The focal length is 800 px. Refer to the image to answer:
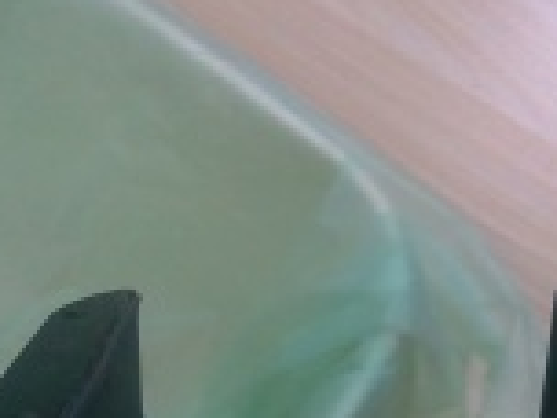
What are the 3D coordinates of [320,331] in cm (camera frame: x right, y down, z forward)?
(0.6, 1.7, 11.1)

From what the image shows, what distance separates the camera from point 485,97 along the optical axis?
316 millimetres

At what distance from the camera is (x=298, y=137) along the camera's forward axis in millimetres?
121

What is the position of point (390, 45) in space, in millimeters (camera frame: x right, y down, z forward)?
(44, -64, 325)

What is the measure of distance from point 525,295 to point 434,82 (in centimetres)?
9.3

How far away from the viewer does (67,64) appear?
0.138 meters

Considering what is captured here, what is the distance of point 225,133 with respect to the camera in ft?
0.415

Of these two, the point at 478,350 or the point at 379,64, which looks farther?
the point at 379,64

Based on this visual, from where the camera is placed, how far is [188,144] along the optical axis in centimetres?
13.0

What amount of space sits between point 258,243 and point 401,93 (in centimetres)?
20.1

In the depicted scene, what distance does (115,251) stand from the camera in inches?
5.34

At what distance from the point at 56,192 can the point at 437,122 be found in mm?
194

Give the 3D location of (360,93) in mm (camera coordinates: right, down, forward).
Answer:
(32, -44, 312)

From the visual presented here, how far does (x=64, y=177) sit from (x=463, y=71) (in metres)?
0.215

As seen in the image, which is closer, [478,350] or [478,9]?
[478,350]

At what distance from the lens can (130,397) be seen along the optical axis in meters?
0.085

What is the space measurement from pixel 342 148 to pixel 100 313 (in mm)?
49

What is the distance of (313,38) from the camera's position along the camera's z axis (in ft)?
1.063

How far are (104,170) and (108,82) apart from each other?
0.015m

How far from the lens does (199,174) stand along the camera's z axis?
0.130 m
